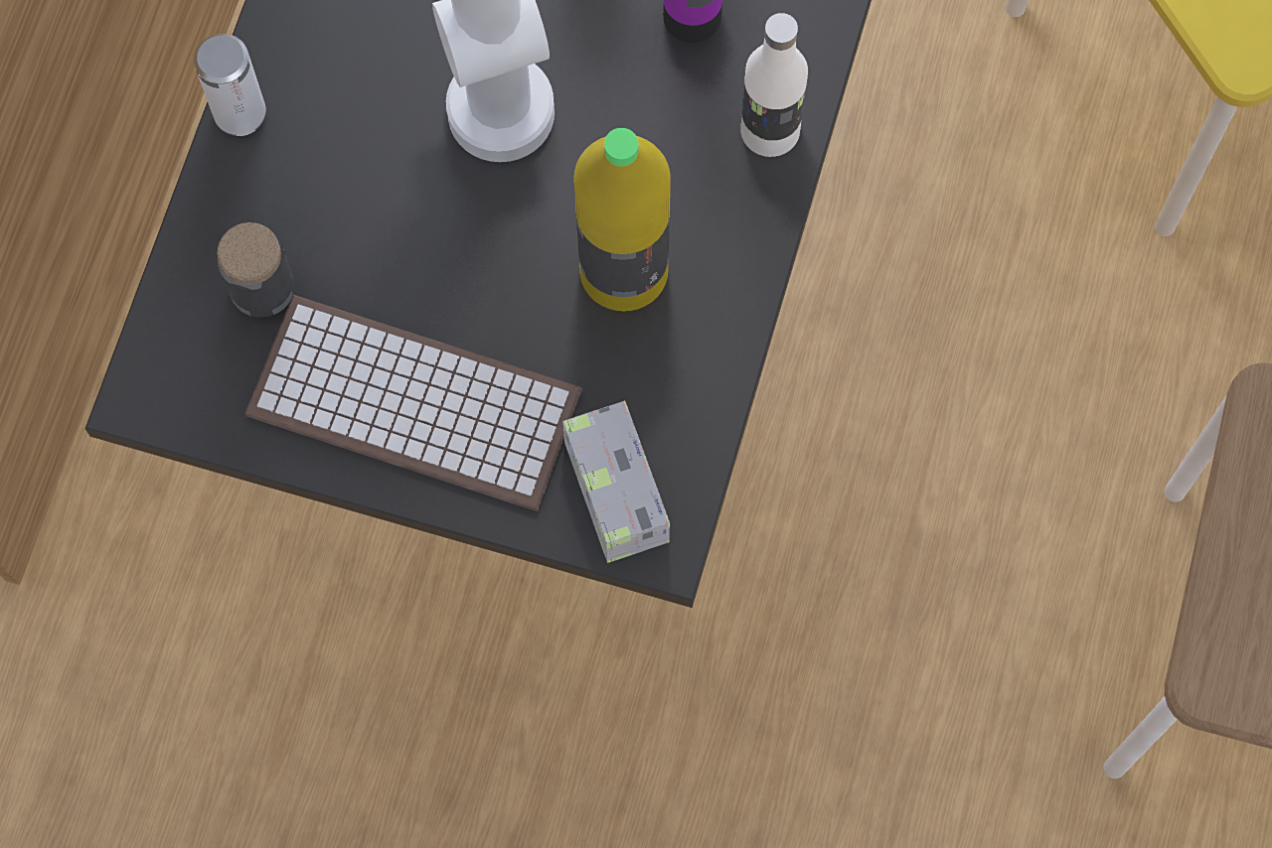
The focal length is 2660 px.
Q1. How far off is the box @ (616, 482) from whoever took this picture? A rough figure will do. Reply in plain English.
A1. 2.5m.

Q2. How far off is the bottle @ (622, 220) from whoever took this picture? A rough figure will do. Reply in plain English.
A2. 2.4m.

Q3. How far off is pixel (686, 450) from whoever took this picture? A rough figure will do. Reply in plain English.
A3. 2.6m.

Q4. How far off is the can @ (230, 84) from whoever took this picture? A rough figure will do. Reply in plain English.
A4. 2.6m.

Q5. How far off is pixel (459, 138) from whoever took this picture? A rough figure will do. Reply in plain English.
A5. 2.7m.

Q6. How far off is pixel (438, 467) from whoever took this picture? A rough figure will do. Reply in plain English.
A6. 2.6m.

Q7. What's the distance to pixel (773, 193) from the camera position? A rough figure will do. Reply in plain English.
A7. Maybe 2.7m.

